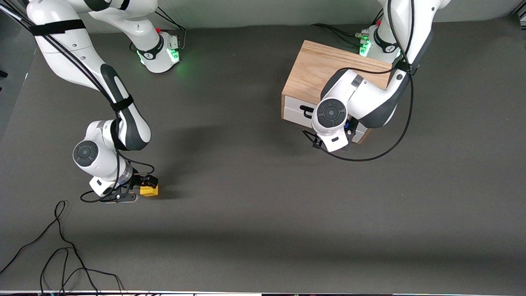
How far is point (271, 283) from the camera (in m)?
0.94
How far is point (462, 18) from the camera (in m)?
1.29
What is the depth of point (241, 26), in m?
1.34
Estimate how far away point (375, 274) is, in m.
0.93
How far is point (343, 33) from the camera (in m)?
1.28
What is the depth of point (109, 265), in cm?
98.0
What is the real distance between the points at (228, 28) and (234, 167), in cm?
72.5
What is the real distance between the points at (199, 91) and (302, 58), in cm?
49.3
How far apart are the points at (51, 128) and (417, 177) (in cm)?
156.2
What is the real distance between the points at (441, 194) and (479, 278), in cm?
29.5
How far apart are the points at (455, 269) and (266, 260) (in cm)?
65.1
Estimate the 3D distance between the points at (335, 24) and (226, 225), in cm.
107.4
